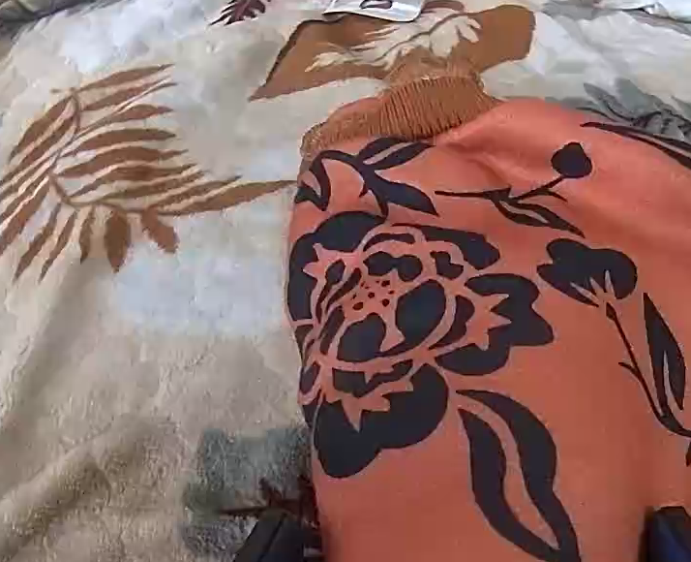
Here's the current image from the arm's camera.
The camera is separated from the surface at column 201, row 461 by 15.9 cm.
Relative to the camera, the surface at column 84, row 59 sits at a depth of 33.4 cm.
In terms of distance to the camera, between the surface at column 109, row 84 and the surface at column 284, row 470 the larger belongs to the surface at column 109, row 84.
